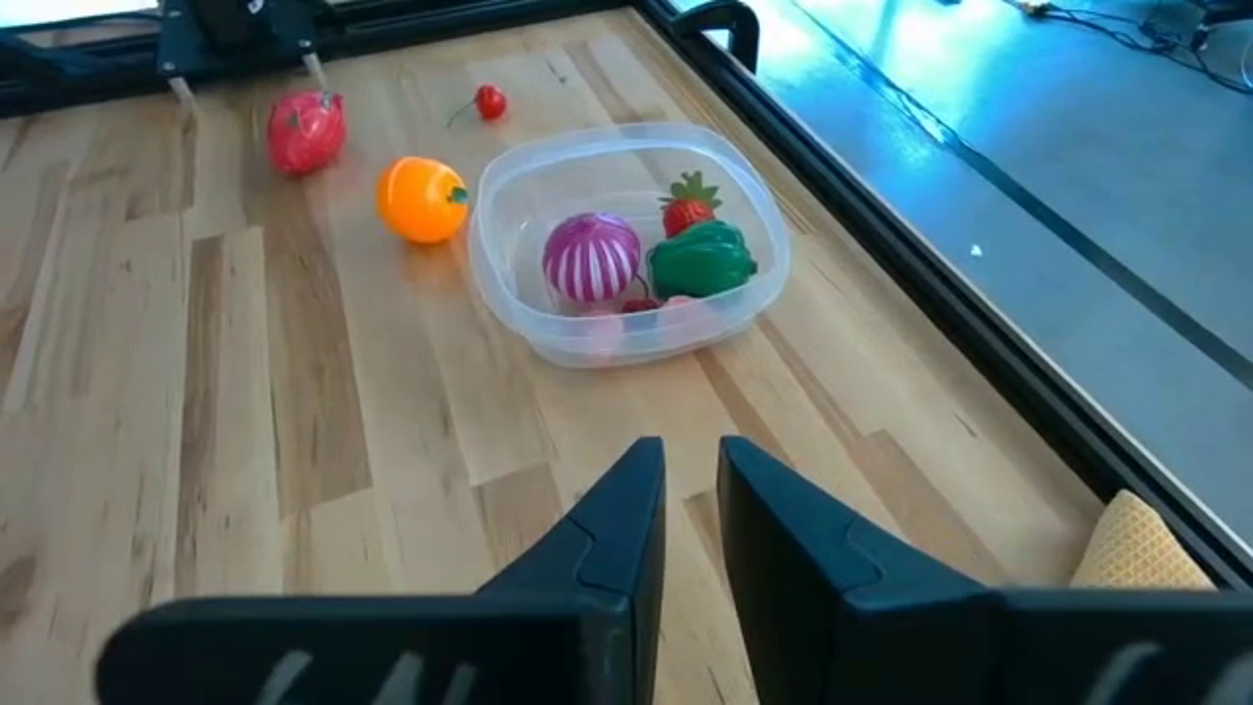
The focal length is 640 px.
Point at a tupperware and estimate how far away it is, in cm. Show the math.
Pixel: (631, 247)
Opposite edges: (473, 269), (782, 217)
Apparent size = sqrt((782 - 473)^2 + (269 - 217)^2) = 313 px
Real size: about 17.7 cm
Depth = focal length * real size / apparent size = 640 * 17.7 / 313 = 36.2 cm
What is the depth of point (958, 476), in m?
0.309
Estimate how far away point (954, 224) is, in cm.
183.4
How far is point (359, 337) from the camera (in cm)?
36.6
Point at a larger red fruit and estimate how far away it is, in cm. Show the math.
Pixel: (306, 130)
Opposite edges: (306, 91), (306, 173)
Apparent size = 173 - 91 = 82 px
Real size: about 5.9 cm
Depth = focal length * real size / apparent size = 640 * 5.9 / 82 = 46.0 cm
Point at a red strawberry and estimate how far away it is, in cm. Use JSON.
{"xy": [688, 202], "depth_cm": 38.6}
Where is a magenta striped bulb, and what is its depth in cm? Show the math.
Pixel: (590, 255)
Opposite edges: (558, 290), (625, 224)
Apparent size = sqrt((625 - 558)^2 + (290 - 224)^2) = 94 px
Real size: about 5.3 cm
Depth = focal length * real size / apparent size = 640 * 5.3 / 94 = 36.1 cm
